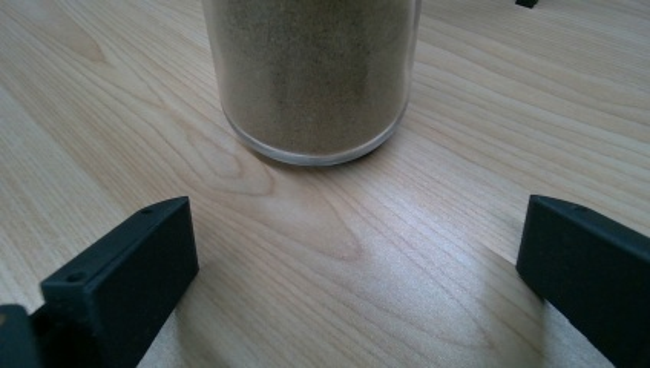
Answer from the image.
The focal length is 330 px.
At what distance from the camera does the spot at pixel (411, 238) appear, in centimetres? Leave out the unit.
9.1
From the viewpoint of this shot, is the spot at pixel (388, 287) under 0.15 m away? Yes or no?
Yes
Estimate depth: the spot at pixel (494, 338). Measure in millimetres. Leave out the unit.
76
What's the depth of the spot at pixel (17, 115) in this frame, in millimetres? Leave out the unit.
118
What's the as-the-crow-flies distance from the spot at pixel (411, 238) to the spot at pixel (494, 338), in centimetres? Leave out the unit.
3.0
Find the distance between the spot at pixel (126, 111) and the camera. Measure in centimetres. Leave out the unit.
12.0
